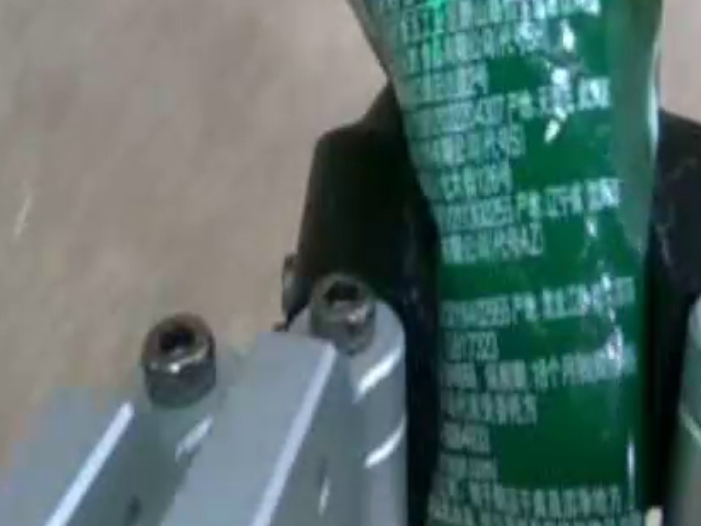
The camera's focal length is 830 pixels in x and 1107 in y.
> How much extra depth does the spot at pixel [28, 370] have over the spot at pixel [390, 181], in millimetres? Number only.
177
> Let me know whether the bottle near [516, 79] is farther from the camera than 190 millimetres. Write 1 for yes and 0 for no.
0
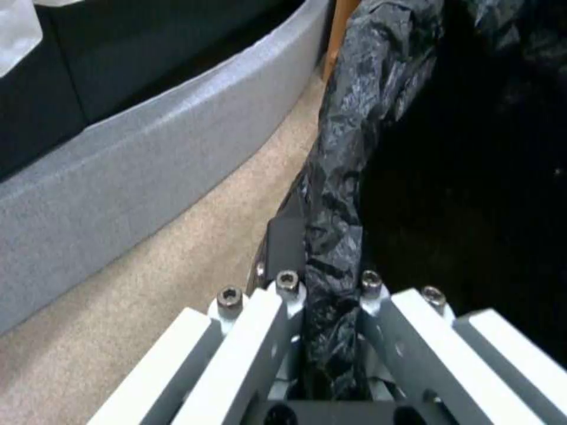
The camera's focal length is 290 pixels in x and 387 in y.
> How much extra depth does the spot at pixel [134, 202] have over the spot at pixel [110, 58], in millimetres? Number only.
83
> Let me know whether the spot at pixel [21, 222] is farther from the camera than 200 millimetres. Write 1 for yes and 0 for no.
1
